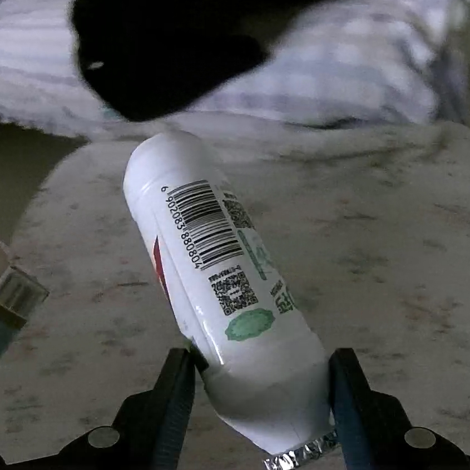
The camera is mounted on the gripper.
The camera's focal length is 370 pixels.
Prompt: Ignore everything else; how wide is the white plastic bottle at column 219, row 275 in inches? Answer in a sentence.
Response: A grasp on the white plastic bottle at column 219, row 275 requires a jaw opening of about 1.4 inches.

Prompt: Of the white plastic bottle at column 219, row 275 and the floral bedspread at column 458, row 291, which is a longer way from the camera? Answer in a sentence.
Response: Looking at the white plastic bottle at column 219, row 275 and the floral bedspread at column 458, row 291, the one further back is the floral bedspread.

Prompt: Not the pixel distance, the real one: how far is the white plastic bottle at column 219, row 275 from the floral bedspread at column 458, row 291 in inches? Answer in a sentence.
Response: In the real scene, the white plastic bottle at column 219, row 275 and the floral bedspread at column 458, row 291 are separated by 10.1 inches, point to point.

